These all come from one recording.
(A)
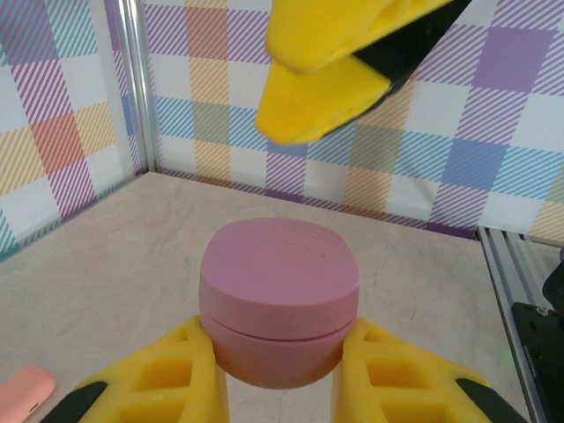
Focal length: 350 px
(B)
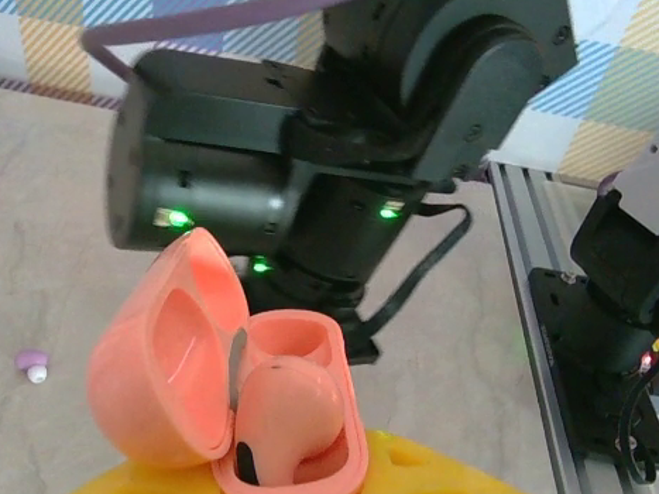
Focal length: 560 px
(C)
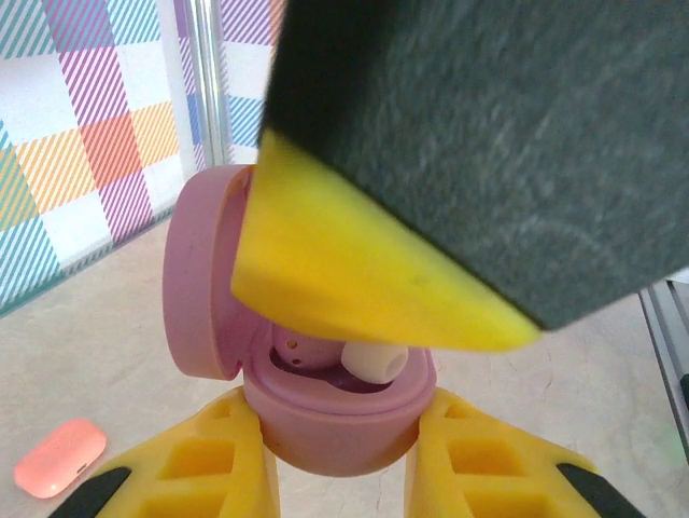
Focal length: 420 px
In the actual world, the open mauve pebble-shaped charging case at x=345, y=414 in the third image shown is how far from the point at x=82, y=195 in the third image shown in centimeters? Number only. 62.9
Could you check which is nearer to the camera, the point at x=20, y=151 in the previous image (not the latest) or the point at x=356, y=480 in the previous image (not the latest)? point at x=356, y=480 in the previous image (not the latest)
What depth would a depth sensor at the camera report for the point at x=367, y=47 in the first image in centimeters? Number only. 15.6
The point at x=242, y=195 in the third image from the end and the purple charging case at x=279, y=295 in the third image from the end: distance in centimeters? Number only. 66.4
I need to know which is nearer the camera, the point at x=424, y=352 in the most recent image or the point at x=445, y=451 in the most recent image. point at x=445, y=451 in the most recent image
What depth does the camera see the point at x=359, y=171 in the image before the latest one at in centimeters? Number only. 20.0
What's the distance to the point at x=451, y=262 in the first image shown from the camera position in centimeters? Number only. 56.6
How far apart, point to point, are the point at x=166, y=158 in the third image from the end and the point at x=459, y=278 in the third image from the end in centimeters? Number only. 67.3
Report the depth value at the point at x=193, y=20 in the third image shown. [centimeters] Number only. 67.5
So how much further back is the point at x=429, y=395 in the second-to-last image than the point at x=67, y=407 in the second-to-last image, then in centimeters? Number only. 6.3
